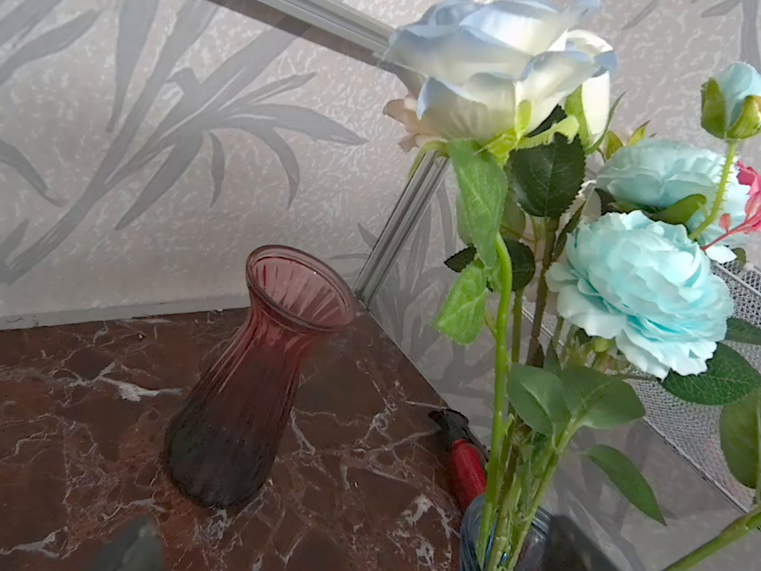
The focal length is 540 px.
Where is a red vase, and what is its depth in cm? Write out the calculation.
Position in the image: (226, 430)
Edge pixels: (195, 499), (315, 258)
Apparent span = √((315 - 195)² + (499 - 258)²) = 269 px
True span ≈ 22.6 cm
Depth = focal length · true span / apparent span = 540 · 22.6 / 269 = 45.4 cm
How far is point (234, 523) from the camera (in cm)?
49.5
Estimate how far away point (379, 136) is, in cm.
80.6
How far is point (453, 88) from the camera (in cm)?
17.8
